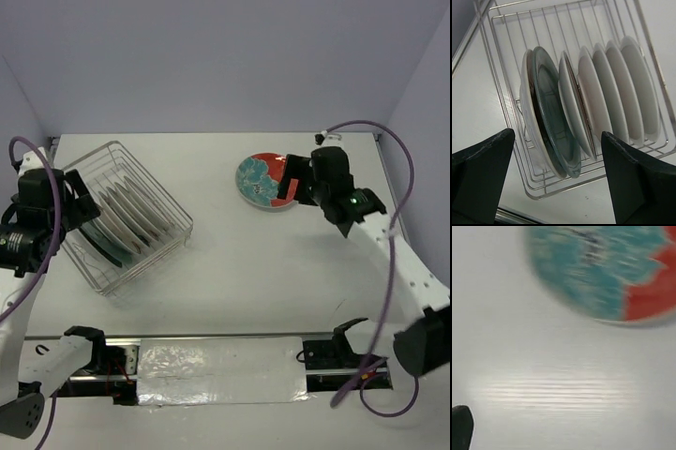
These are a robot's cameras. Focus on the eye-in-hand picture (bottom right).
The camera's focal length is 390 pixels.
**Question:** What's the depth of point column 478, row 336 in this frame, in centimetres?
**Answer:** about 41.3 cm

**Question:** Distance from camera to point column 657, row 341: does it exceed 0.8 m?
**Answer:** nope

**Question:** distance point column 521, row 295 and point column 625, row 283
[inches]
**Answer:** about 4.5 in

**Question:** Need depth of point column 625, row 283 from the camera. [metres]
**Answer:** about 0.345 m

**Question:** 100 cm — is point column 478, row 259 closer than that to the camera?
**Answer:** yep

